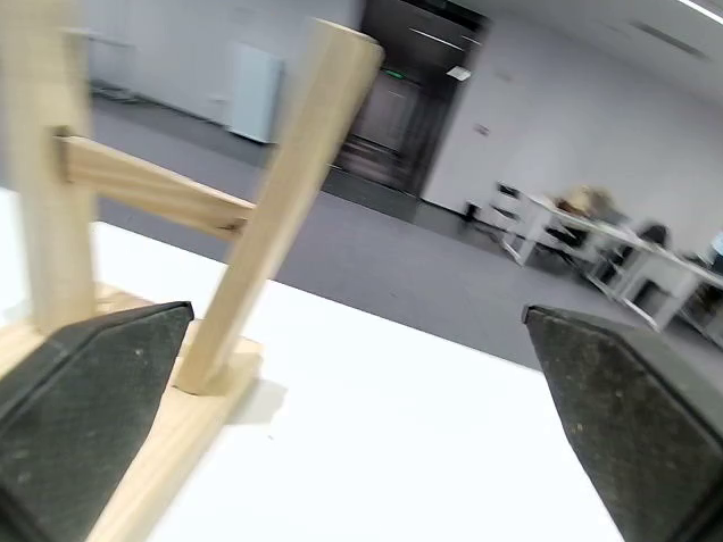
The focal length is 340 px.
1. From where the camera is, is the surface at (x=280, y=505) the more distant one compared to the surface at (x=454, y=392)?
no
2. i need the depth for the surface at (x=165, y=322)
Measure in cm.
8.4 centimeters
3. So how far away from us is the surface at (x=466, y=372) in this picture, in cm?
38.3 centimeters
